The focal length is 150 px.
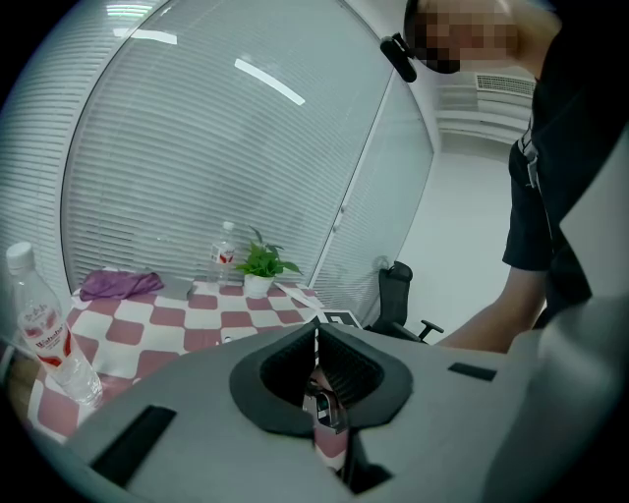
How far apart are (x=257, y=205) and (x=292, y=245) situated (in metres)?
0.234

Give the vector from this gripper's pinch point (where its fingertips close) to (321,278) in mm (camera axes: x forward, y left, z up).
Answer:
(780, -28, -115)

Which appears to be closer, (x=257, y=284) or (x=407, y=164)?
(x=257, y=284)

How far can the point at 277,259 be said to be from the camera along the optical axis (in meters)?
0.516

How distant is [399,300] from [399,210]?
87.2 cm

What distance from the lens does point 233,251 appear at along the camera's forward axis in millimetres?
435

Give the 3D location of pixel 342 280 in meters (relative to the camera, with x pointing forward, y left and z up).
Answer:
(1.034, -0.189, -0.211)

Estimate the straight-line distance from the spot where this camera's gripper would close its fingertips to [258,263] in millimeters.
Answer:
406

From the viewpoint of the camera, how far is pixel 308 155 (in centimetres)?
55.1

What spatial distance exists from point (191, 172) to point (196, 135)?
0.118m

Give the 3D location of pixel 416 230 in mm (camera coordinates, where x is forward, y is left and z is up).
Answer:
(1431, -1091, 224)

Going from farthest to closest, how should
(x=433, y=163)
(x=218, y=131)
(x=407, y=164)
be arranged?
(x=433, y=163) > (x=407, y=164) > (x=218, y=131)

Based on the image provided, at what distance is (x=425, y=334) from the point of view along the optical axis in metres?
1.134

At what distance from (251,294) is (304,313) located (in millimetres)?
201

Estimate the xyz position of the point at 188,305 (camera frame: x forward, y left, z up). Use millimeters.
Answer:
(320, 350, -149)

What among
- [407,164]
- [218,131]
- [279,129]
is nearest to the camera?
[218,131]

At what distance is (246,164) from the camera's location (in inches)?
17.19

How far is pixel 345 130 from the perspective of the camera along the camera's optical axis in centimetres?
59.5

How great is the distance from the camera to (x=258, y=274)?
0.458 meters

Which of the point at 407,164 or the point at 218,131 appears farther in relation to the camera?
the point at 407,164

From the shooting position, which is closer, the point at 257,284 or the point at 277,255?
the point at 257,284

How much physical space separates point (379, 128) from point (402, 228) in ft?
3.095

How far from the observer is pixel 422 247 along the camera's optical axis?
4.525ft

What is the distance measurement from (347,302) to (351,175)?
0.978 metres

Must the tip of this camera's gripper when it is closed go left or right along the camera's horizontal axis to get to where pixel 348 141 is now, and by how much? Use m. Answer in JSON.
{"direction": "right", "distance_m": 0.153}

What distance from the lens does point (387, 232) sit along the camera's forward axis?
118.0 cm

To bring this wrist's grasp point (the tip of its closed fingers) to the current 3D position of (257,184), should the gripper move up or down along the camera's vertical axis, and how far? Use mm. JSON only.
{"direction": "up", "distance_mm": 293}
